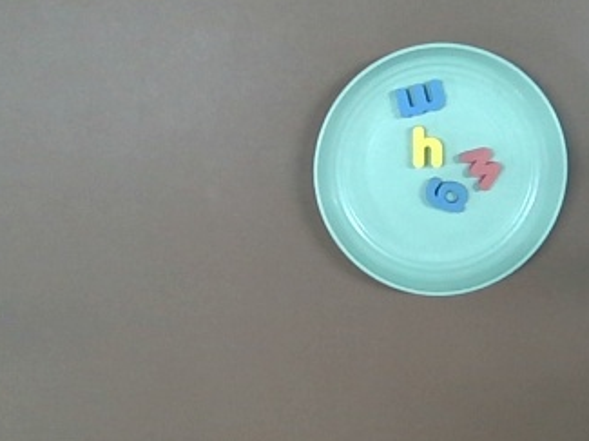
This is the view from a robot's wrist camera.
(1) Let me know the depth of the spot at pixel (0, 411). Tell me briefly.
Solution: Its depth is about 65.4 cm.
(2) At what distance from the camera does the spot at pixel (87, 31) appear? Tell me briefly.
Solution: Approximately 58.8 cm.
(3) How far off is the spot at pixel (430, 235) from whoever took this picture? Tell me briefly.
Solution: It's about 57.8 cm away.
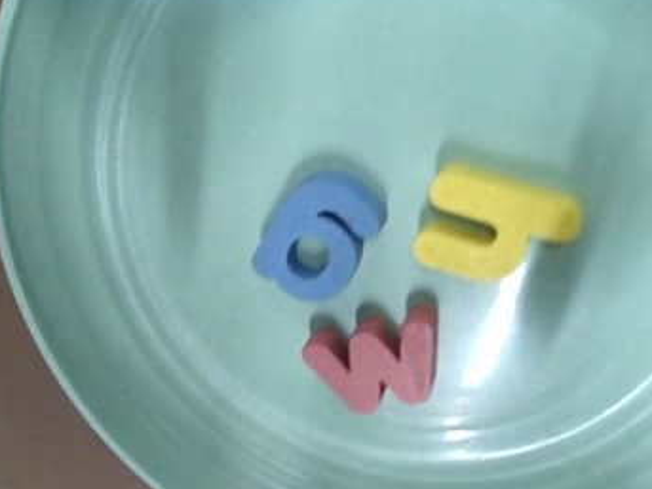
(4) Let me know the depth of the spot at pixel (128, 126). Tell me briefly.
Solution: Its depth is about 18.7 cm.
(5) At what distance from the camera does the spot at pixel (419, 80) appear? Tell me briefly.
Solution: Approximately 16.6 cm.
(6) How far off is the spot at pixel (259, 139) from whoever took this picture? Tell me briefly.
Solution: It's about 18.1 cm away.
